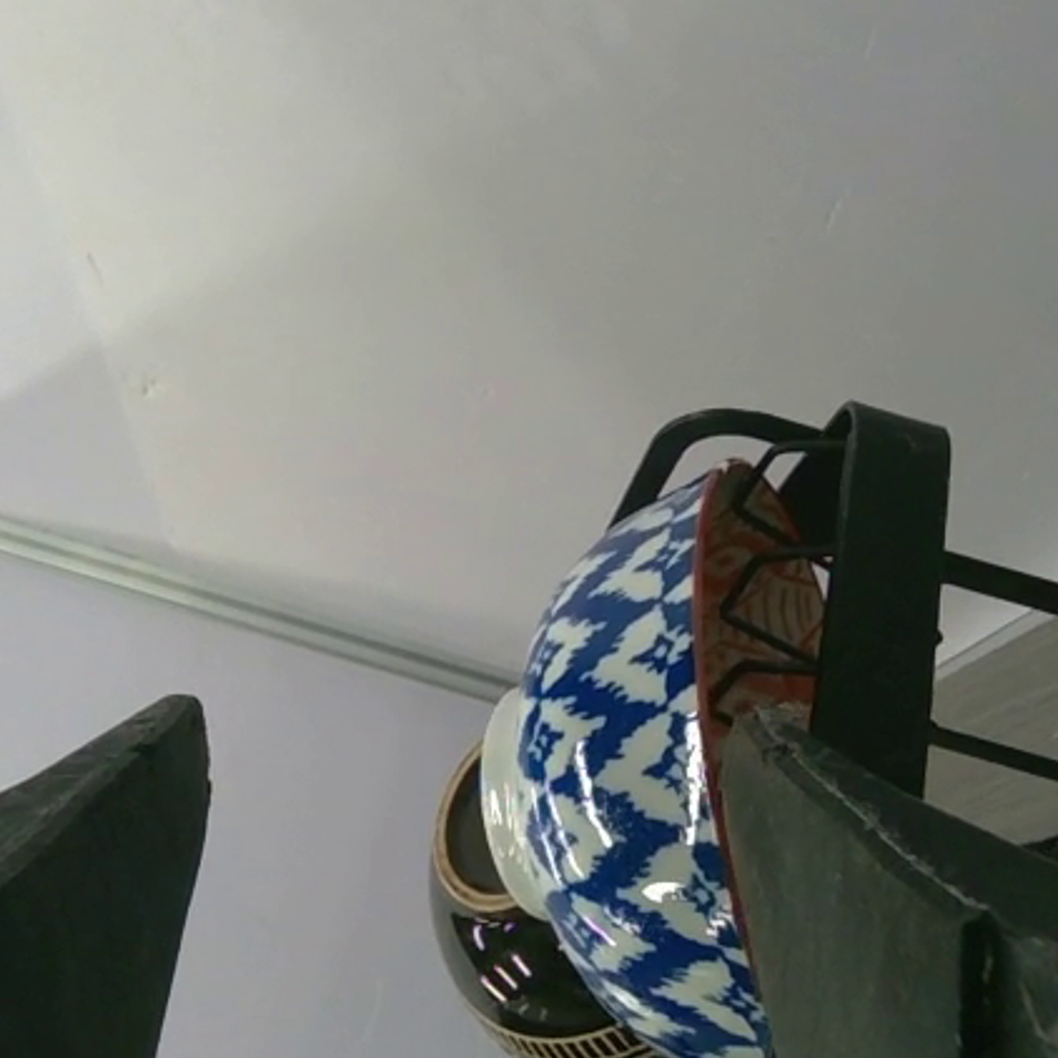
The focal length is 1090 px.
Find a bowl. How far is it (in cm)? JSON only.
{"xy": [643, 645], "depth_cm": 16.2}
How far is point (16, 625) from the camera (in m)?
1.002
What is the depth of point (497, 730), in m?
0.206
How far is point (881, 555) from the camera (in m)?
0.179
